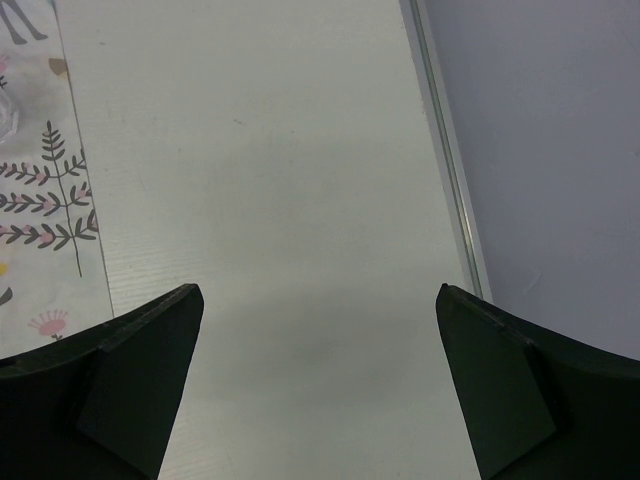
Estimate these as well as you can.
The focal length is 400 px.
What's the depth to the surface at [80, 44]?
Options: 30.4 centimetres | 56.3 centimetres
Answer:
30.4 centimetres
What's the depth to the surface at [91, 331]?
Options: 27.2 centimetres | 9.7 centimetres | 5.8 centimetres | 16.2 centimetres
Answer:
9.7 centimetres
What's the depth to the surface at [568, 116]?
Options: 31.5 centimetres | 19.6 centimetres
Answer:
31.5 centimetres
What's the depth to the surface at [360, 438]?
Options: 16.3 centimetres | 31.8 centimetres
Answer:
31.8 centimetres
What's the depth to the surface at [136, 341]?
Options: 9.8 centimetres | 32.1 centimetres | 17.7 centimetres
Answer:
9.8 centimetres
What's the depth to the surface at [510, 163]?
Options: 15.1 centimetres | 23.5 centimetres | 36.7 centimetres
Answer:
36.7 centimetres
